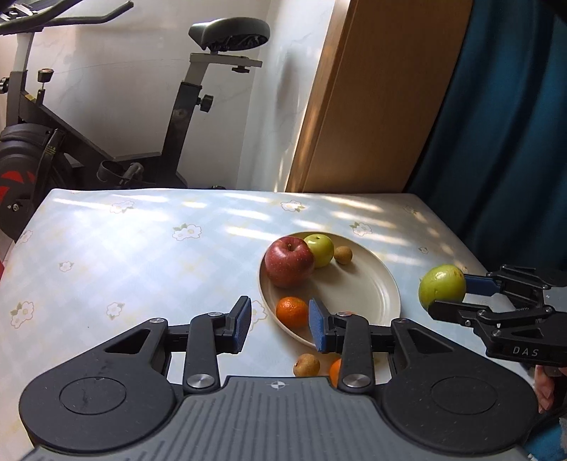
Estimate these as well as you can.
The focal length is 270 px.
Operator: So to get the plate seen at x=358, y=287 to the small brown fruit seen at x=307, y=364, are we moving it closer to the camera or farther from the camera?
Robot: closer
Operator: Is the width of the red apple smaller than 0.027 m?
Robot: no
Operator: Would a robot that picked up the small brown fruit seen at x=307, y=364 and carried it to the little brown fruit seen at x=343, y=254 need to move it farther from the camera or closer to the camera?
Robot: farther
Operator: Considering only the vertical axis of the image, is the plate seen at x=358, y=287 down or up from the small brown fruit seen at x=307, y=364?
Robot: up
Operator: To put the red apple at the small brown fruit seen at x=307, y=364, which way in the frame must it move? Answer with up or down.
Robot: down
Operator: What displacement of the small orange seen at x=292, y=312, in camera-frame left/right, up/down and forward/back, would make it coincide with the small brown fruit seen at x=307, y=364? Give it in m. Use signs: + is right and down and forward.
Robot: 0.013, 0.047, -0.032
